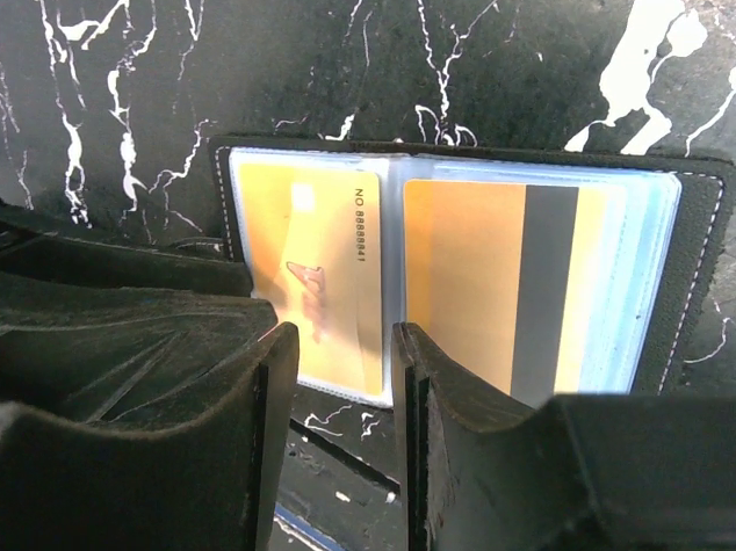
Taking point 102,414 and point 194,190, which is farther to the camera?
point 194,190

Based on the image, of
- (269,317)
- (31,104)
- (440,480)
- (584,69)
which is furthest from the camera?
(31,104)

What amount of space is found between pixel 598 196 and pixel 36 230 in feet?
0.498

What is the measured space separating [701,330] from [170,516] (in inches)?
5.35

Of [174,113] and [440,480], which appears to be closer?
[440,480]

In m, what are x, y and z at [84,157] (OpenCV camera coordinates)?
(-0.127, -0.053, 0.202)

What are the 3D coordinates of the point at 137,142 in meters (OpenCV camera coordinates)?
(-0.094, -0.054, 0.185)

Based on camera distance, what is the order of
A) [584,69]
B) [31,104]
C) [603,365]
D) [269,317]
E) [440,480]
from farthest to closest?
[31,104] → [269,317] → [603,365] → [584,69] → [440,480]

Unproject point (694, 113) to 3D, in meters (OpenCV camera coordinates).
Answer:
(0.077, -0.038, 0.106)

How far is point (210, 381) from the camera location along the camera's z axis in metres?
0.096

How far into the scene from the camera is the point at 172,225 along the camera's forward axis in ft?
0.640

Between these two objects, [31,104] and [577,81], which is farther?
[31,104]

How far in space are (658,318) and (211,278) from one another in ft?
0.475

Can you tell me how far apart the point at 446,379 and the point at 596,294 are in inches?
2.30

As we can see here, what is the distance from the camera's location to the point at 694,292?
0.121 m

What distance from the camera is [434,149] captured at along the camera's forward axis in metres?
0.135

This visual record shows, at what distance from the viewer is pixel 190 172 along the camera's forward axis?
0.179 meters

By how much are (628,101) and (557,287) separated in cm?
5.0

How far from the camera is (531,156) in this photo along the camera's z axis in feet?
0.408

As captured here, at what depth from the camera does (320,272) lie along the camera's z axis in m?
0.161

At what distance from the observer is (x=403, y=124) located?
0.136 meters

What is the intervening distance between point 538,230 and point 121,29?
0.163 meters

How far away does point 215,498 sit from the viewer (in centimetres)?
6.1
